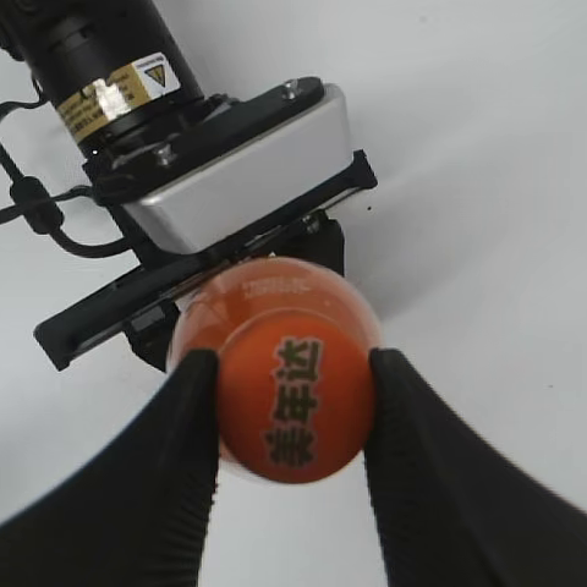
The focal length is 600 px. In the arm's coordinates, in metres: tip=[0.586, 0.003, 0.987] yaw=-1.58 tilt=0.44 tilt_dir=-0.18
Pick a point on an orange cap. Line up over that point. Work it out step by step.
Orange cap: at (296, 393)
Where the gripper would land: (296, 400)
Error right in the image ≈ -0.002 m
Error up in the image ≈ 0.005 m
Image right, in the arm's axes = (cos(yaw), sin(yaw)) = (cos(-1.58), sin(-1.58)) = (-0.009, -1.000)
Image up, in the arm's axes = (-sin(yaw), cos(yaw)) = (1.000, -0.009)
Move = error right * image right + error up * image up = -0.002 * (-0.009, -1.000) + 0.005 * (1.000, -0.009) = (0.005, 0.002) m
Target = tip + move = (0.586, 0.003) + (0.005, 0.002) = (0.591, 0.005) m
Length of the move = sqrt(0.005^2 + 0.002^2) = 0.005 m
Lined up already (within 0.02 m)? 0.005 < 0.02, so yes
